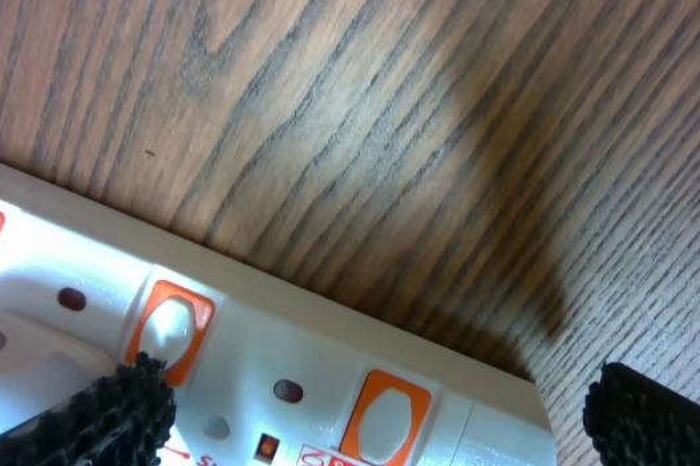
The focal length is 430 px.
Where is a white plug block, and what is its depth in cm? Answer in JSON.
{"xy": [168, 333], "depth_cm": 9.9}
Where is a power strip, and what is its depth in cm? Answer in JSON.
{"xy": [315, 388], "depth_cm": 9.9}
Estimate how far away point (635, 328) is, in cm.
10.9
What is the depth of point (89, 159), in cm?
11.6
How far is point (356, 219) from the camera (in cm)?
11.1
